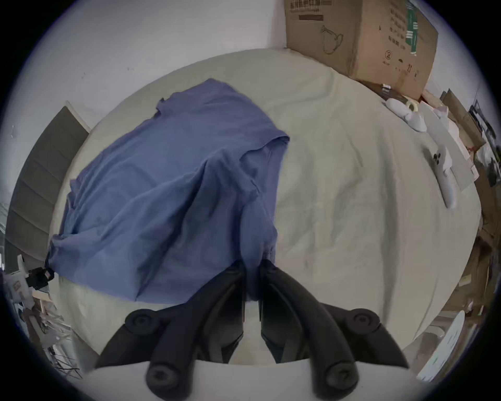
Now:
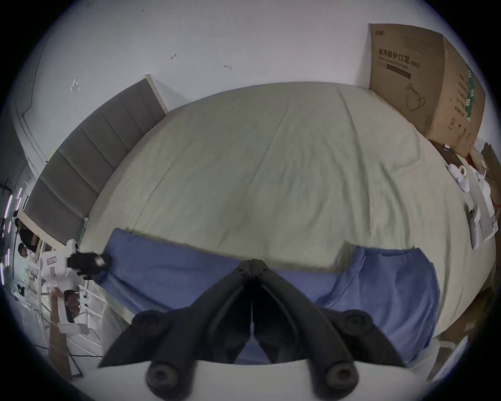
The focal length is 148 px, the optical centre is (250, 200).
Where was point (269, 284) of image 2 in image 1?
on the gripper
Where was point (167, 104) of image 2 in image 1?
[88, 123]
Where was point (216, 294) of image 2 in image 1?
on the gripper
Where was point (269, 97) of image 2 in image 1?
[158, 89]
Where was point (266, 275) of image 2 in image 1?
on the gripper
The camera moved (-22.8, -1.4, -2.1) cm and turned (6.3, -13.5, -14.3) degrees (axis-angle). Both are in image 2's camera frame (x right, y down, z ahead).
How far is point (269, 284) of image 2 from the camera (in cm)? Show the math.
Same point in image 1: it moves with the camera, so can't triangulate
Depth by eye: about 6.9 cm
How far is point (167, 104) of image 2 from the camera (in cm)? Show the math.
Same point in image 1: (88, 123)
Lens distortion: too large to triangulate
Depth by eye: about 89.7 cm
